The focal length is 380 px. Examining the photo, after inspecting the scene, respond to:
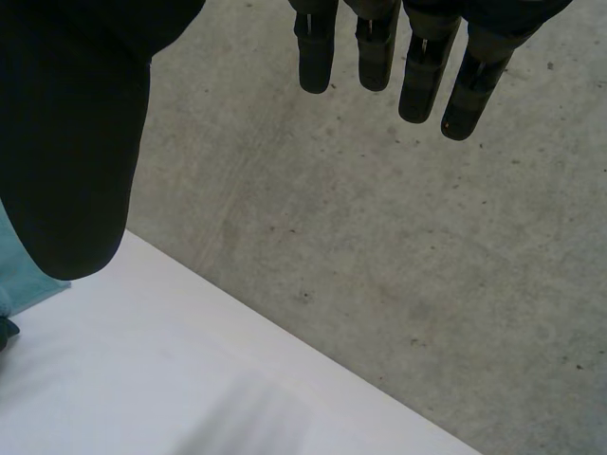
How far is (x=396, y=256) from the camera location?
64.0 centimetres

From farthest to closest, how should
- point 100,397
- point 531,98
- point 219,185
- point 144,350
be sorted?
1. point 219,185
2. point 531,98
3. point 144,350
4. point 100,397

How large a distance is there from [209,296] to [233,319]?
71 millimetres

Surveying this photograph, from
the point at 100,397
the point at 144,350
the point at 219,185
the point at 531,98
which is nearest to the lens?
the point at 100,397

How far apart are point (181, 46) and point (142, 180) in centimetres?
26.9

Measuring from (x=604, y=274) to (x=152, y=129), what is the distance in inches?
32.32

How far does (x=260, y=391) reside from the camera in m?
0.476

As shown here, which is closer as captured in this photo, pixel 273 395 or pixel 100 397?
pixel 100 397

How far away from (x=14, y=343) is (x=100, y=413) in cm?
11.2

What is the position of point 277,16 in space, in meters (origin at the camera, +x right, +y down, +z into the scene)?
(-0.041, -0.373, 0.665)

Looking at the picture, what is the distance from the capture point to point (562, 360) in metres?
0.589

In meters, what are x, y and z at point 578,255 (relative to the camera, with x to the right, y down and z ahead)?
(0.433, 0.048, 0.577)

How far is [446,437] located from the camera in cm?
61.5

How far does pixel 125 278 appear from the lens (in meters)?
0.572

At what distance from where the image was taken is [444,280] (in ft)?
2.049

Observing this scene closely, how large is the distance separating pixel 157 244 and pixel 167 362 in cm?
35.3

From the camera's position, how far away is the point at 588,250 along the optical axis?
573 mm

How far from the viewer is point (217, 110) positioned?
2.295 ft

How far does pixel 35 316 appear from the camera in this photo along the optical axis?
400 millimetres

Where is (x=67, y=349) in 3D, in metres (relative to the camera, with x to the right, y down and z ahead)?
(-0.237, 0.128, 0.378)

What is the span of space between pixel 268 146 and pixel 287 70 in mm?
138

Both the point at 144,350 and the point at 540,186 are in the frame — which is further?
the point at 540,186

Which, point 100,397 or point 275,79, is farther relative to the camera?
point 275,79
